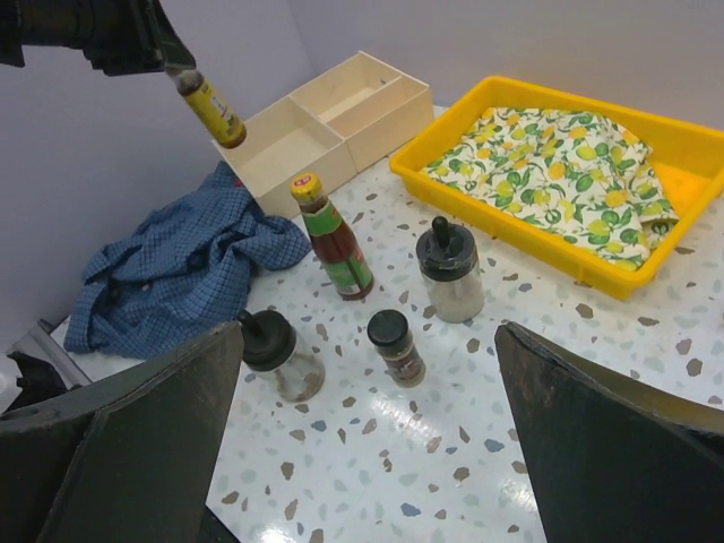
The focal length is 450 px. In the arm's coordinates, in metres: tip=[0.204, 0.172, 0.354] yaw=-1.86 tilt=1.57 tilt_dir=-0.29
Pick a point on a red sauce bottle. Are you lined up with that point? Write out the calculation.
Red sauce bottle: at (334, 238)
Where the gripper would land, going straight down: (477, 527)
Gap right in the picture ≈ -0.104 m
Gap up in the picture ≈ 0.276 m
Picture right, in the arm's axes = (cos(yaw), sin(yaw)) = (cos(-1.86), sin(-1.86)) = (-0.285, -0.958)
Picture up, in the arm's axes = (-sin(yaw), cos(yaw)) = (0.958, -0.285)
Move = gap right * picture right + gap up * picture up = -0.104 * (-0.285, -0.958) + 0.276 * (0.958, -0.285) = (0.294, 0.021) m
Target = tip + move = (0.204, 0.172) + (0.294, 0.021) = (0.498, 0.193) m
Distance to move = sqrt(0.294^2 + 0.021^2) = 0.295 m
Lined up (within 0.02 m)? 0.295 >= 0.02, so no
